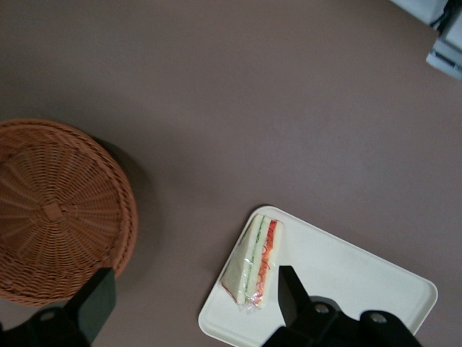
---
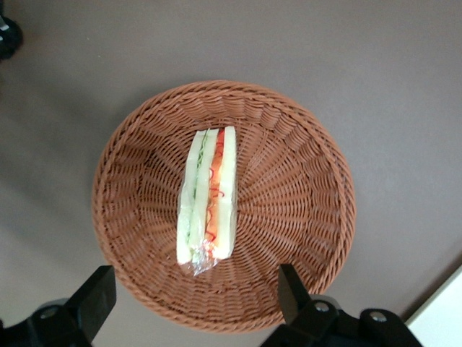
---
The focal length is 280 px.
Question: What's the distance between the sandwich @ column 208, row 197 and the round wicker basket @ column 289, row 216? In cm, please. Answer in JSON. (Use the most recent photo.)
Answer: {"result_cm": 12.5}

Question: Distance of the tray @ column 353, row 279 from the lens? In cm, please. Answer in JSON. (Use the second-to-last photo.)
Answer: {"result_cm": 49.9}

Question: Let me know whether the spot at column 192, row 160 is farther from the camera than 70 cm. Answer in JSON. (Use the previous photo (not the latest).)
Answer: {"result": false}

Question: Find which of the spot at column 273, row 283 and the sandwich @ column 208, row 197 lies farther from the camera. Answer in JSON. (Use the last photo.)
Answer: {"result": "spot at column 273, row 283"}

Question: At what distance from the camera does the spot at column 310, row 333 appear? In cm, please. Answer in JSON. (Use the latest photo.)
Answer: {"result_cm": 9.0}

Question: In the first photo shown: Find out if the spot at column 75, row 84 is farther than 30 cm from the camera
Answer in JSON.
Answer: {"result": true}

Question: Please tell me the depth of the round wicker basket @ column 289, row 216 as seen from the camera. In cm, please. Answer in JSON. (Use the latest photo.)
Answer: {"result_cm": 34.7}

